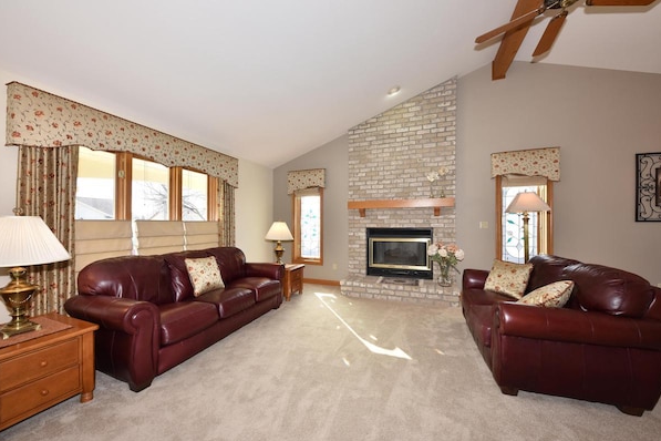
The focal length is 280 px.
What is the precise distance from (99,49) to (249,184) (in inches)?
124

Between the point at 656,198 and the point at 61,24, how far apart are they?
6.74 m

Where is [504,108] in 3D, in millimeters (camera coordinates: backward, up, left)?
(-4455, 1826, -2826)

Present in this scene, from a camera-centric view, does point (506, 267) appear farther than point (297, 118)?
No

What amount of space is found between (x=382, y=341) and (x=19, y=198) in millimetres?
3542

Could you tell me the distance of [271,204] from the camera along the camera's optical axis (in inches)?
235

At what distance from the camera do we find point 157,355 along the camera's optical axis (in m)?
2.15

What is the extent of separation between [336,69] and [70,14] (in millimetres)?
2439

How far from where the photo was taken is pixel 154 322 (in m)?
2.12

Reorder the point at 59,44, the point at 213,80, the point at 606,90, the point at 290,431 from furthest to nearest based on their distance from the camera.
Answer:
the point at 606,90 → the point at 213,80 → the point at 59,44 → the point at 290,431

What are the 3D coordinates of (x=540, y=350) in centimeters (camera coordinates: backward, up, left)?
(-191, -90, -146)

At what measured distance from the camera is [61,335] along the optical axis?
1.80 meters

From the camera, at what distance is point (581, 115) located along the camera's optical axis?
4.06 m

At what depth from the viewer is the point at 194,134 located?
12.8ft

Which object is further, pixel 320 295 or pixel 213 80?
pixel 320 295

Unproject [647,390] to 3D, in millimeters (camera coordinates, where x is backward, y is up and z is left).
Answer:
(-1748, -1078, -2009)

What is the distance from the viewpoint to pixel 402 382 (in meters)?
2.15

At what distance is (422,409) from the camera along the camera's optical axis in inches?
72.3

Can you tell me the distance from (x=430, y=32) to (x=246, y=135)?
2877mm

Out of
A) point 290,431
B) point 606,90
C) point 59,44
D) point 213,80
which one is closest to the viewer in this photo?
point 290,431

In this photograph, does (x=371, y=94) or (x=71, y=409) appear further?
(x=371, y=94)

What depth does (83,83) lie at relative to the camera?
2.50 m

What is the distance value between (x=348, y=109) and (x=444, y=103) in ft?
5.61
